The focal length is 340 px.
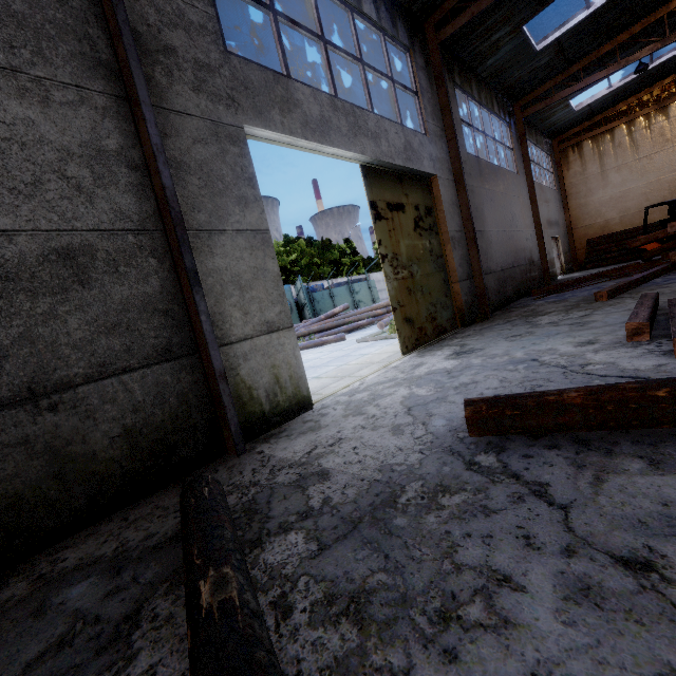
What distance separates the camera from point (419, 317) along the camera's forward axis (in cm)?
753

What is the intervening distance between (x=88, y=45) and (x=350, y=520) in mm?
4769

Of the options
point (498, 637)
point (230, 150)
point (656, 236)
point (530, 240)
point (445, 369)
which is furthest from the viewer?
point (530, 240)

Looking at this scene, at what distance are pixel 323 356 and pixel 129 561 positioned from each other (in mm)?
8250

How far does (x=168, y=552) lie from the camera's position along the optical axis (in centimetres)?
225

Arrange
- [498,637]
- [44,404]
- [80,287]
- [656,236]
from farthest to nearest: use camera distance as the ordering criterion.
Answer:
[656,236], [80,287], [44,404], [498,637]

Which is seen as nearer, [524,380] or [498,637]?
[498,637]

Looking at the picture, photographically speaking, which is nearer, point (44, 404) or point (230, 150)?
point (44, 404)

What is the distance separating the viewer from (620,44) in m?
12.6

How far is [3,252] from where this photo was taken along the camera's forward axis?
2.66 m

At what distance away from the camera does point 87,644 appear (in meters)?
1.67

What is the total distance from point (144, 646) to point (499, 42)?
15.0 metres

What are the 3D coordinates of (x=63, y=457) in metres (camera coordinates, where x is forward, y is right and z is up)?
(2.79, -2.26, -0.99)

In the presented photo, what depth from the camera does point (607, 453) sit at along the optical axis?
2186 mm

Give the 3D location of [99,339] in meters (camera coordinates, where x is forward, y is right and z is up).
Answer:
(3.05, -2.15, -0.01)

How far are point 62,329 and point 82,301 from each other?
285mm

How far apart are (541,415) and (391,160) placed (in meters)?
6.16

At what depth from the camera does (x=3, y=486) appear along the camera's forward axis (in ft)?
8.29

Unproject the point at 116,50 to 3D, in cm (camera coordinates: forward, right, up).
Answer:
(338, -221, 287)

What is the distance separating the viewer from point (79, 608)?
6.31ft

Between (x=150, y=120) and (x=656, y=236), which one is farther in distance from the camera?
(x=656, y=236)

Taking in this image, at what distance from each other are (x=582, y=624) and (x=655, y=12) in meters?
18.4

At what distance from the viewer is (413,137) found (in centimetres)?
773
